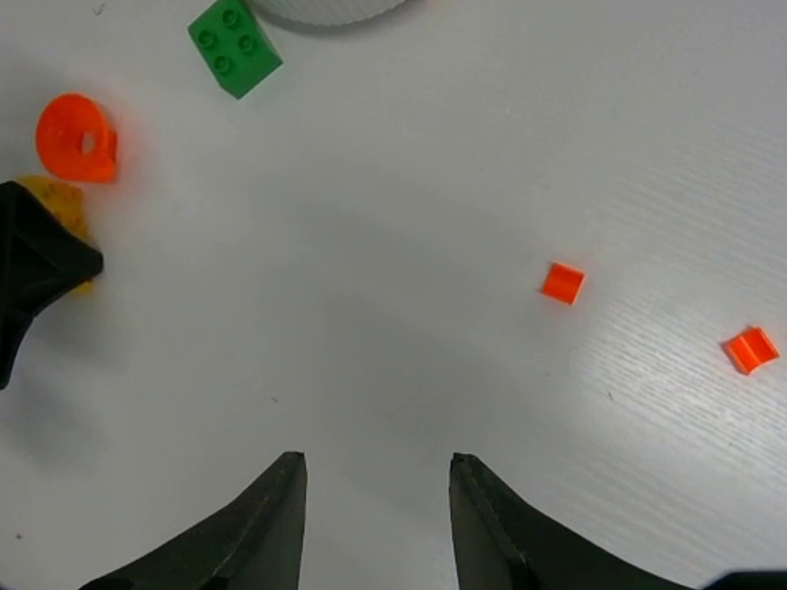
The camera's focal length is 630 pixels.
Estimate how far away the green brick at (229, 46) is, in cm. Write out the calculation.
Real size ≈ 3.2 cm
Edge pixels: (207, 61), (260, 28)
Apparent size = √((260 - 207)² + (61 - 28)²) = 62 px
Depth = focal length × real size / apparent size = 630 × 3.2 / 62 = 32.5 cm
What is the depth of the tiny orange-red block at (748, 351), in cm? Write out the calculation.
Real size ≈ 1.8 cm
Edge pixels: (733, 362), (769, 338)
Apparent size = √((769 - 733)² + (362 - 338)²) = 43 px
Depth = focal length × real size / apparent size = 630 × 1.8 / 43 = 26.4 cm
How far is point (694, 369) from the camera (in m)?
0.290
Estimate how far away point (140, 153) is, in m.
0.357
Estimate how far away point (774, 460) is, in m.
0.284
